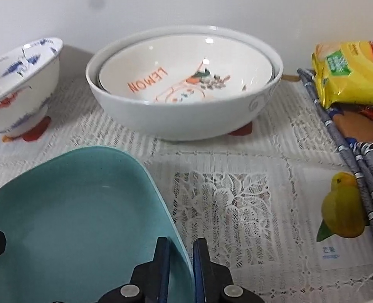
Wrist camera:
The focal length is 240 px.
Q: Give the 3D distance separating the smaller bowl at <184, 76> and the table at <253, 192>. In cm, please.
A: Roughly 18 cm in a straight line.
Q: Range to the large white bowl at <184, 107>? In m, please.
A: The depth is 0.17 m.
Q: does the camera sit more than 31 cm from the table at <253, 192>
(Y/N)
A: N.
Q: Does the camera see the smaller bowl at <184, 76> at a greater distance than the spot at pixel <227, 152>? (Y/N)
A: Y.
